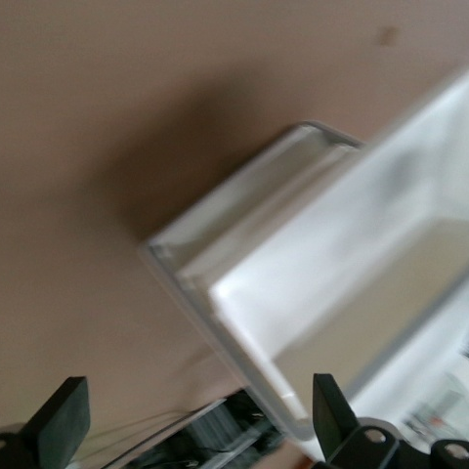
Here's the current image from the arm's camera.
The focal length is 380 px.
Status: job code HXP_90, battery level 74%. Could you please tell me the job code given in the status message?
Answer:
The job code is HXP_90.
What distance along the pointing axis separates the jaws from the spot at pixel [330, 273]? (Unit: mm) No need to be exact. Reply in plain English.
Answer:
Projected onto the approach axis, the distance from the fingertips to the spot at pixel [330, 273] comes to 171 millimetres.
how much sideways and how much vertical for the gripper to target the spot at pixel [330, 273]
(Unit: mm) No need to be exact. Reply in plain English.
Answer:
You point straight at the spot at pixel [330, 273] after moving 101 millimetres to the right and 17 millimetres up.
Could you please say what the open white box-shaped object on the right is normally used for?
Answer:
Holding or storing things.
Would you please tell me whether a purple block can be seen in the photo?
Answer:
No, there isn't one.
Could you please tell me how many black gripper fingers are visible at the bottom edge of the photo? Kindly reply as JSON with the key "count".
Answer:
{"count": 2}
